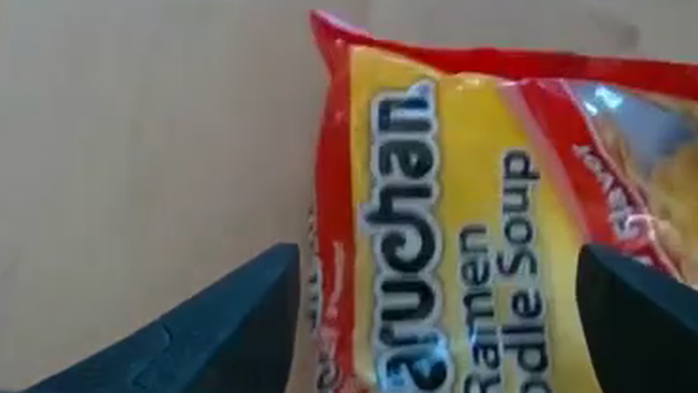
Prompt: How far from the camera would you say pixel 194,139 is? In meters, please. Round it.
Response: 0.15 meters

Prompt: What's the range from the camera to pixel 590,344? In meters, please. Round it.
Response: 0.10 meters

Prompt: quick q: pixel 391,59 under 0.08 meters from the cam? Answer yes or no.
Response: no

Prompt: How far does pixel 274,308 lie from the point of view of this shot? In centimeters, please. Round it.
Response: 9 centimeters

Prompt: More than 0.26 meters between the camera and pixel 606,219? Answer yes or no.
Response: no

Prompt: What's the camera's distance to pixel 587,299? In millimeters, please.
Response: 101 millimeters

